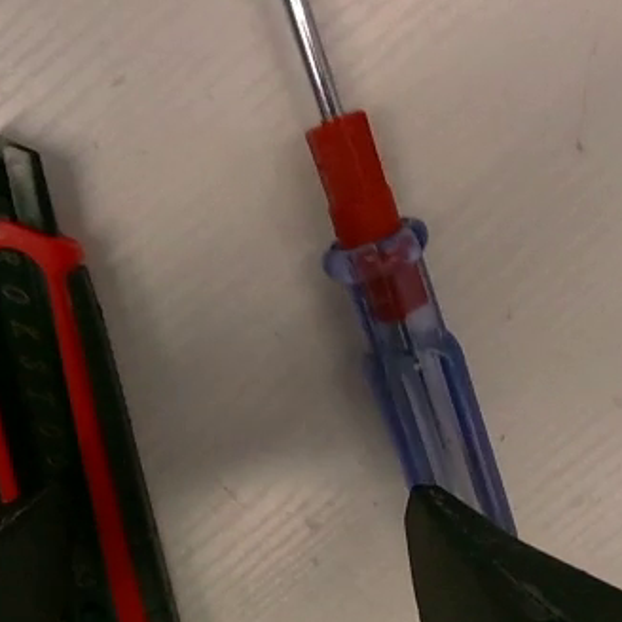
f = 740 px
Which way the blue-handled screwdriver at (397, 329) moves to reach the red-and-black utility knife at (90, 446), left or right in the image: left.
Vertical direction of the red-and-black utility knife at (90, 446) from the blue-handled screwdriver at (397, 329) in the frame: down
